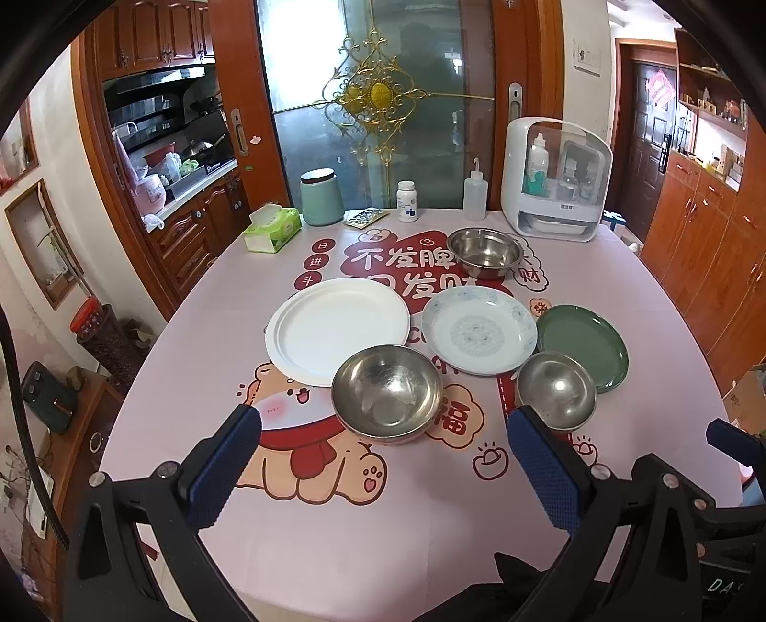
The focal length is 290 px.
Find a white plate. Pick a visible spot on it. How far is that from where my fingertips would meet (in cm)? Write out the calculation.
Where the fingertips would meet: at (380, 401), depth ≈ 13.1 cm
White plate: at (336, 318), depth ≈ 48.8 cm
Ahead = object depth − fingertip depth = 48.8 − 13.1 = 35.7 cm
Right of the fingertips ≈ -7.5 cm
Down from the fingertips ≈ -4.5 cm
Distance = √(ahead² + right² + down²) = √(35.7² + (-7.5)² + (-4.5)²) = 36.8 cm
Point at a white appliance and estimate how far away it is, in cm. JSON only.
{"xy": [562, 208], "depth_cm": 54.8}
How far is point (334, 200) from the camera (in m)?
0.715
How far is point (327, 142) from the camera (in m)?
0.705
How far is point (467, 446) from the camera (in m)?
0.320
